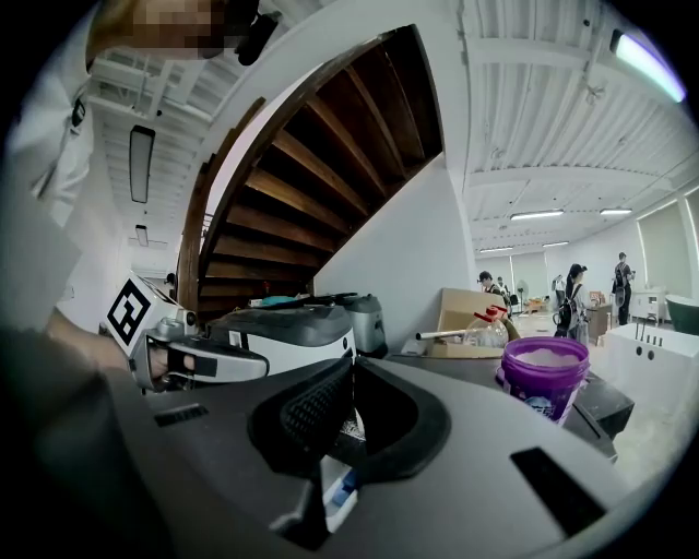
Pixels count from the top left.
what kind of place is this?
a bright white indoor workspace
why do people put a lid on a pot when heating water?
The lid traps heat and steam, so the water boils faster.
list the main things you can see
stairs, purple bucket, cardboard box, spray bottles, grippers, people, ceiling lights
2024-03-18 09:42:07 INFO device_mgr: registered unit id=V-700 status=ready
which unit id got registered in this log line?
The registered unit id is V-700.
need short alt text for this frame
Fisheye gripper view of a white workspace with people in the background
Under 4 m from the camera, the white wall at 404,252? Answer yes or no.
yes
